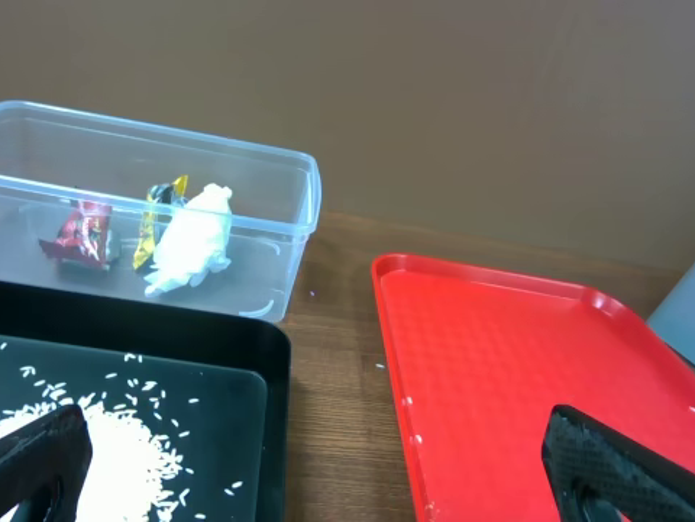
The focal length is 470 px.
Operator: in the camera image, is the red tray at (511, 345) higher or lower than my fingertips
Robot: Higher
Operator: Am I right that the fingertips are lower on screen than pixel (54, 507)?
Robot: No
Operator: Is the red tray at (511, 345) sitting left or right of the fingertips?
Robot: Right
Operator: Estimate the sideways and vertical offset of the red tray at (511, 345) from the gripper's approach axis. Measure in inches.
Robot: Right 7.0 in, down 7.5 in
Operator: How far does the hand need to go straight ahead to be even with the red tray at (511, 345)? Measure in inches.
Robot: Roughly 11.4 in
